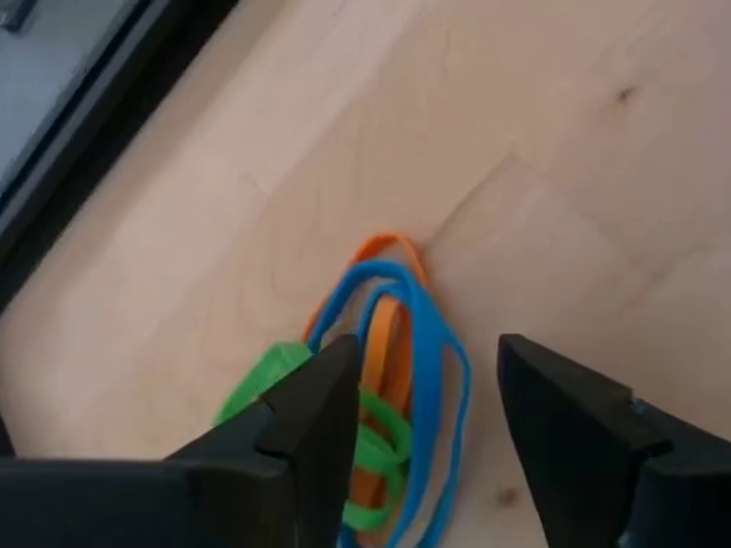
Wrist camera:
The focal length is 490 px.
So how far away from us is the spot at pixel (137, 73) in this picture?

Around 6.8in.

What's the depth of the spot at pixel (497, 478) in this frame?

Around 4.5in.

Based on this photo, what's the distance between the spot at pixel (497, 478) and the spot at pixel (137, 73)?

Around 6.7in.

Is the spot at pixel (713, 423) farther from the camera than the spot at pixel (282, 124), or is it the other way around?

The spot at pixel (282, 124).

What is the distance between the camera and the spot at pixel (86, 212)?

Around 7.7in.

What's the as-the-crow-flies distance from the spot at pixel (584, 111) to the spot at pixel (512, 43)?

Around 1.1in.

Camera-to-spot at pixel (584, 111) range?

Around 4.5in.

